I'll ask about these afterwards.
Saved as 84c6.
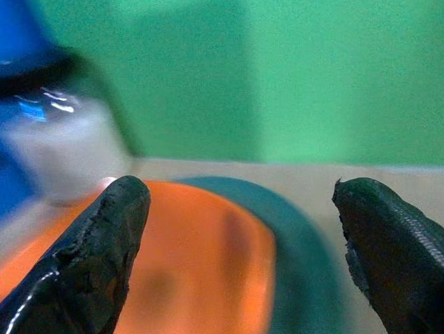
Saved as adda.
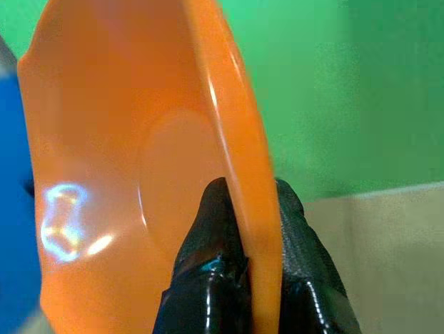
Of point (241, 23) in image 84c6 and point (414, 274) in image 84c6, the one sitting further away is point (241, 23) in image 84c6.
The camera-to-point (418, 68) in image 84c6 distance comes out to 9.5 inches.
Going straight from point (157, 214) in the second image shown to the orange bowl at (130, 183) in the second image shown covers 1.0 inches.
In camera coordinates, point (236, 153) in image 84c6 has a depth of 13.9 inches.
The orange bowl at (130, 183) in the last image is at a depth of 6.9 inches.
